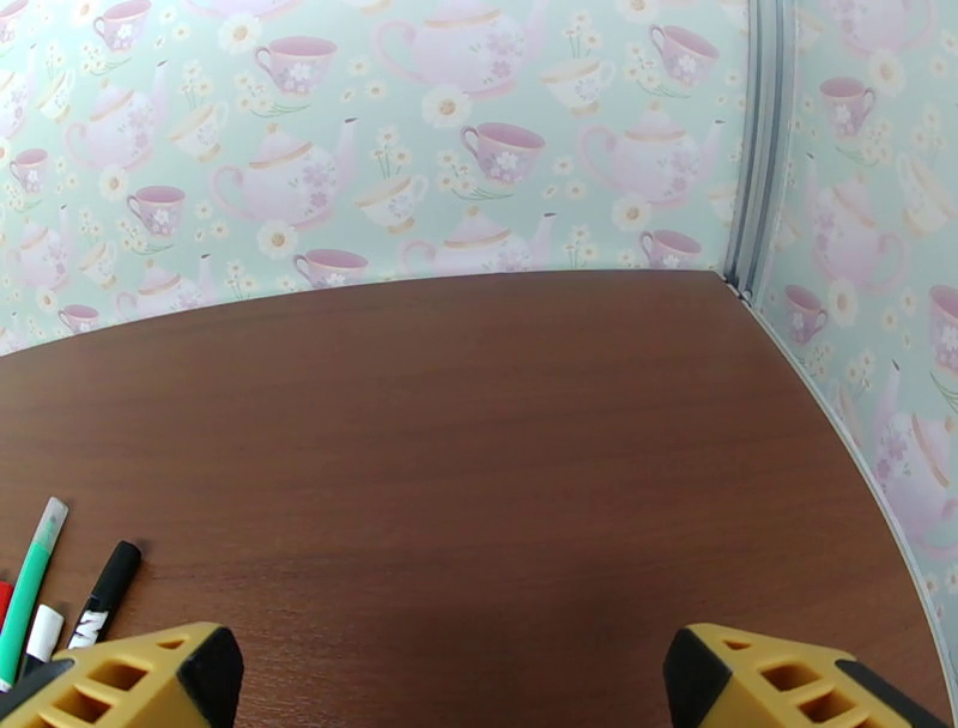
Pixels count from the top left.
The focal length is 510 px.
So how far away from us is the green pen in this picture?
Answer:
21.3 centimetres
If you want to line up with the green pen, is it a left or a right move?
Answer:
left
